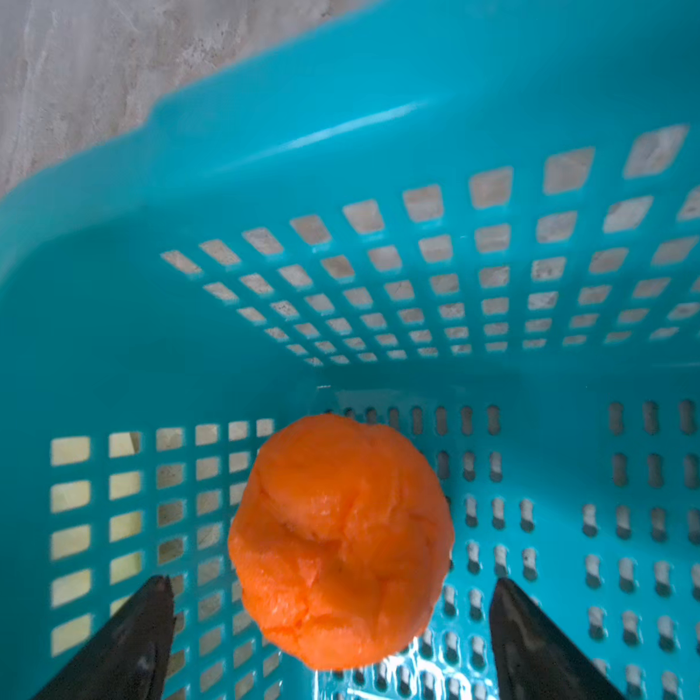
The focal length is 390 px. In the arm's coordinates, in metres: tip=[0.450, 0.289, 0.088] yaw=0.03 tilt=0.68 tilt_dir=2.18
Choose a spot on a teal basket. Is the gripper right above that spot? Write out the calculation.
Teal basket: pixel (278, 182)
Spot straight below the gripper: (348, 576)
Gap right in the image: about 0.008 m, ignoring height (the point only appears left of the landing spot because of the viewpoint)
Gap up in the image: about 0.075 m
Image right, in the arm's axes = (cos(yaw), sin(yaw)) = (cos(0.03), sin(0.03)) = (1.000, 0.030)
Image up, in the arm's axes = (-sin(yaw), cos(yaw)) = (-0.030, 1.000)
Move = gap right * image right + gap up * image up = 0.008 * (1.000, 0.030) + 0.075 * (-0.030, 1.000) = (0.006, 0.075) m
New position = tip + move = (0.450, 0.289) + (0.006, 0.075) = (0.456, 0.364) m
Length of the move = sqrt(0.006^2 + 0.075^2) = 0.075 m
Lined up (within 0.02 m)? 0.075 >= 0.02, so no
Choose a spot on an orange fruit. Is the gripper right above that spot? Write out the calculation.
Orange fruit: pixel (339, 541)
Spot straight below the gripper: (348, 576)
Gap right in the image: about -0.003 m
Gap up in the image: about 0.008 m
Image right, in the arm's axes = (cos(yaw), sin(yaw)) = (cos(0.03), sin(0.03)) = (1.000, 0.030)
Image up, in the arm's axes = (-sin(yaw), cos(yaw)) = (-0.030, 1.000)
Move = gap right * image right + gap up * image up = -0.003 * (1.000, 0.030) + 0.008 * (-0.030, 1.000) = (-0.003, 0.008) m
New position = tip + move = (0.450, 0.289) + (-0.003, 0.008) = (0.447, 0.297) m
Length of the move = sqrt((-0.003)^2 + 0.008^2) = 0.009 m
Lined up (within 0.02 m)? 0.009 < 0.02, so yes
